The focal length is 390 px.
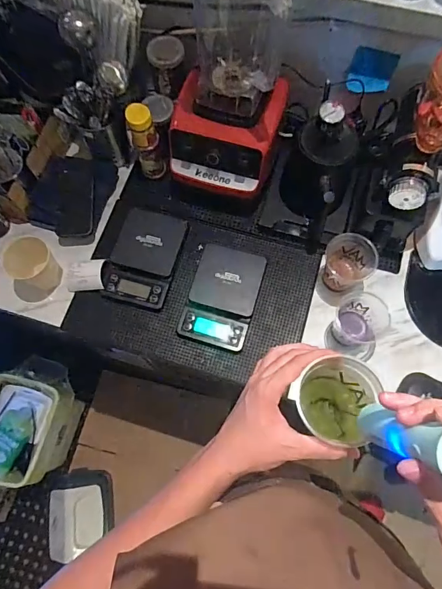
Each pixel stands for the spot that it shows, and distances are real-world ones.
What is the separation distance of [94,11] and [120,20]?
4.9cm

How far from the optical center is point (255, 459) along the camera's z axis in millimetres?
393

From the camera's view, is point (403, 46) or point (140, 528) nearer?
point (140, 528)

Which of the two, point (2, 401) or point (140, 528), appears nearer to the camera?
point (140, 528)

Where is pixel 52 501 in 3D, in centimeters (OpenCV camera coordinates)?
(-56.1, 68.9, 130.3)

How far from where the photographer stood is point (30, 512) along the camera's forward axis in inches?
51.67

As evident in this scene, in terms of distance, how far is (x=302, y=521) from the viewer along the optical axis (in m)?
0.348

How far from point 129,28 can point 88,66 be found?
10.5cm

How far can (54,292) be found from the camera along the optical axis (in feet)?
2.532

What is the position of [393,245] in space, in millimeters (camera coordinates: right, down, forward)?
(340, -96, 772)

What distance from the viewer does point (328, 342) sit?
738mm

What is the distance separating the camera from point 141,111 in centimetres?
69.7

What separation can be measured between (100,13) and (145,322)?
0.540 meters

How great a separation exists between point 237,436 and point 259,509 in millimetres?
69

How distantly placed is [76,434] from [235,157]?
114.1 cm

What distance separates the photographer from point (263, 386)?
405 millimetres

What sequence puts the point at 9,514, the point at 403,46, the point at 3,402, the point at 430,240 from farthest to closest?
1. the point at 9,514
2. the point at 3,402
3. the point at 430,240
4. the point at 403,46

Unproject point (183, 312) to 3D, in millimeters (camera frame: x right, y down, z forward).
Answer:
(-71, 34, 749)

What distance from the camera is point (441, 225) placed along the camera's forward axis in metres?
0.732

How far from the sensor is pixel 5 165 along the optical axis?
745mm

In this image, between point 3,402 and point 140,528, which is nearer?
point 140,528

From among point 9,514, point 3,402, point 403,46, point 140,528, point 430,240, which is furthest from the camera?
point 9,514

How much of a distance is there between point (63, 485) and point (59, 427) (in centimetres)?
38.8
